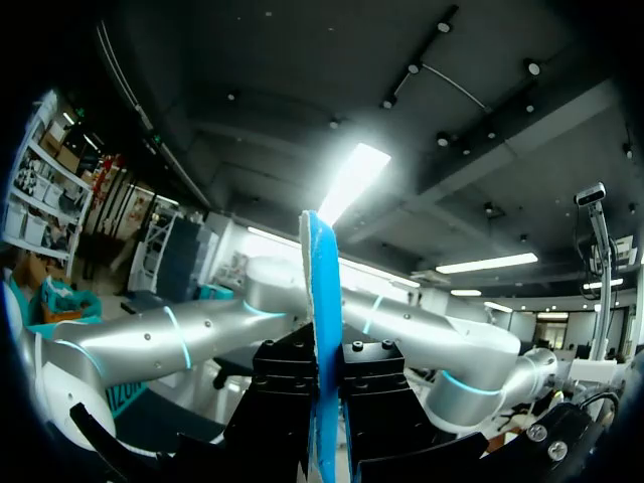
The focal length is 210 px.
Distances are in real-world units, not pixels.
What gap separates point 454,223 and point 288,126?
2.934 meters

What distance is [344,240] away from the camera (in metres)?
5.085

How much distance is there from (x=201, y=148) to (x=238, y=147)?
98.7 centimetres

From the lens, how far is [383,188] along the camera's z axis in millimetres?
3069

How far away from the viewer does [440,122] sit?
5.600 ft

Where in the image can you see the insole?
(324, 331)

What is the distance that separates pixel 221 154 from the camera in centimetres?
359.6

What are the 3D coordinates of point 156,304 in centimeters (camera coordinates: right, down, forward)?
(-127.6, 42.5, 116.1)

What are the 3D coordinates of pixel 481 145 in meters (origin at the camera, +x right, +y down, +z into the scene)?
(1.453, -0.964, 1.453)

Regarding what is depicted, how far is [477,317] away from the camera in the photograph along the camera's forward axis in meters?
5.152

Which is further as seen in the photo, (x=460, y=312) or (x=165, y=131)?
(x=460, y=312)

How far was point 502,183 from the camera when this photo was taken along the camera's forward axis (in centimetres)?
204.5

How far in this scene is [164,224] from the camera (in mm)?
3567

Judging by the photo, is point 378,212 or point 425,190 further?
point 378,212

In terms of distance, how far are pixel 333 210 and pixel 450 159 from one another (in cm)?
168.8

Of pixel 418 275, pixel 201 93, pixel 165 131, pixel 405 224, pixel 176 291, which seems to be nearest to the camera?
pixel 176 291

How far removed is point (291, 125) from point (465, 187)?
2607 millimetres

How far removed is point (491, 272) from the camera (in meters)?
3.943
